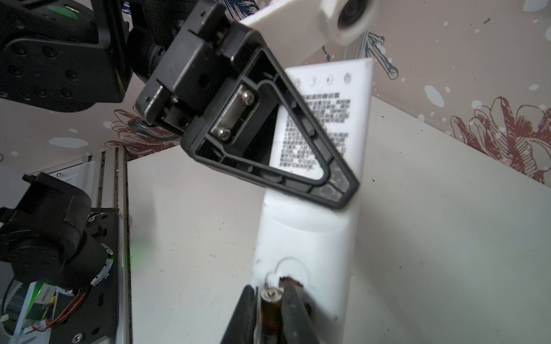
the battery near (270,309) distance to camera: 80 millimeters
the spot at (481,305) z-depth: 272 millimeters
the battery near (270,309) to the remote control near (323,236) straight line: 36 millimeters
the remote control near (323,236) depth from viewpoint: 96 millimeters
